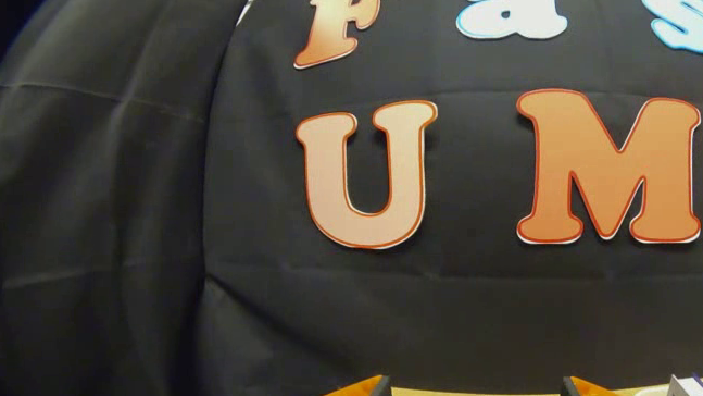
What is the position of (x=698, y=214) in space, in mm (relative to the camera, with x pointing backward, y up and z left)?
(-418, -15, -651)

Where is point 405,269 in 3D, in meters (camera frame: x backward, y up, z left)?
(-0.675, -0.161, -0.105)

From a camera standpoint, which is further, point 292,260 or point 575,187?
point 292,260

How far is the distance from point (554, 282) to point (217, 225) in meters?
0.849

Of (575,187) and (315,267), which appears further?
(315,267)

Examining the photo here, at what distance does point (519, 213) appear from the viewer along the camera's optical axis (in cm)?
57.7

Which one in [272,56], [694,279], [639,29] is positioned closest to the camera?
[694,279]

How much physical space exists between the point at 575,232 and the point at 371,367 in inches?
22.59

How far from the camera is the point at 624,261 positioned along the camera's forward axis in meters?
0.486

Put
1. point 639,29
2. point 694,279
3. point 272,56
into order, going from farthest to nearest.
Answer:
point 272,56 > point 639,29 > point 694,279

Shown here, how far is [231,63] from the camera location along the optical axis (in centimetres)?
96.8

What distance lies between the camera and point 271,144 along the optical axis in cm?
88.4

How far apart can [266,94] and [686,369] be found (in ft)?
4.335

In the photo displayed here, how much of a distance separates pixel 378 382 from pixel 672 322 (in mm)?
725

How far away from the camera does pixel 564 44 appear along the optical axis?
1.899ft

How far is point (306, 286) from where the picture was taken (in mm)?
796

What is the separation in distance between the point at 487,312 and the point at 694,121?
2.105ft

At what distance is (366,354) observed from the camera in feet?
2.403

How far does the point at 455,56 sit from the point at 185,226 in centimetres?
83.1

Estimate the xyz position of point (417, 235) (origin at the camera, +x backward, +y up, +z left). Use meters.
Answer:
(-0.664, -0.083, -0.128)

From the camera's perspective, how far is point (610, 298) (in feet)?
1.637

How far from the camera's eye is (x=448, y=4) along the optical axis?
0.702 meters

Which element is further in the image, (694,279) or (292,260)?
(292,260)
